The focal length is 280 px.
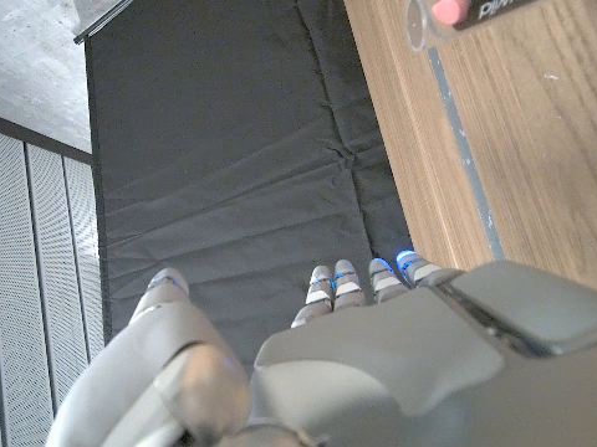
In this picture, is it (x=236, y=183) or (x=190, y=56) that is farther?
(x=190, y=56)

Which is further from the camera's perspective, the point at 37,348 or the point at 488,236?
the point at 37,348

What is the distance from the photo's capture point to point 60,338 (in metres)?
1.18

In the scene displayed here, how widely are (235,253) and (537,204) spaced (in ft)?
1.96

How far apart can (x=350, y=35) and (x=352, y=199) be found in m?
0.33

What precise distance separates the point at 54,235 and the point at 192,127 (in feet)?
3.68

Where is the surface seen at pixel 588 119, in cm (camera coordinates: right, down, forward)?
(13.5, -4.4, 14.5)

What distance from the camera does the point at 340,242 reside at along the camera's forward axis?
0.62 metres

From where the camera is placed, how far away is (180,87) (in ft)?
2.61

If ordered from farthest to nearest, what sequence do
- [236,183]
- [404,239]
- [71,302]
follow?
[71,302] > [236,183] > [404,239]

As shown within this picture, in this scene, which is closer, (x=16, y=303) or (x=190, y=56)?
(x=190, y=56)

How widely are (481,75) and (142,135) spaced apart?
0.87 m

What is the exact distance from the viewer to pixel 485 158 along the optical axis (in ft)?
0.76

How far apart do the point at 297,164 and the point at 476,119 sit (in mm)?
457

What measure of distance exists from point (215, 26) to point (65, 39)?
66.5cm

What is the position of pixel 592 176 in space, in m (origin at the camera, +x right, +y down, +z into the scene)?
(0.142, -0.020, 0.150)

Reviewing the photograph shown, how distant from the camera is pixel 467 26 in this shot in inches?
4.62

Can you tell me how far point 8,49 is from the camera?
933 millimetres

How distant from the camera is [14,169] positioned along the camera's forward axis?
1.19 meters

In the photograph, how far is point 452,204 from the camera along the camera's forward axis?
1.018ft

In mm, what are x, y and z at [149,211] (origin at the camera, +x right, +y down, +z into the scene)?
(-433, -31, 764)

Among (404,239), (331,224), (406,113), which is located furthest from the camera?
(331,224)

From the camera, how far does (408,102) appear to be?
36.4 cm
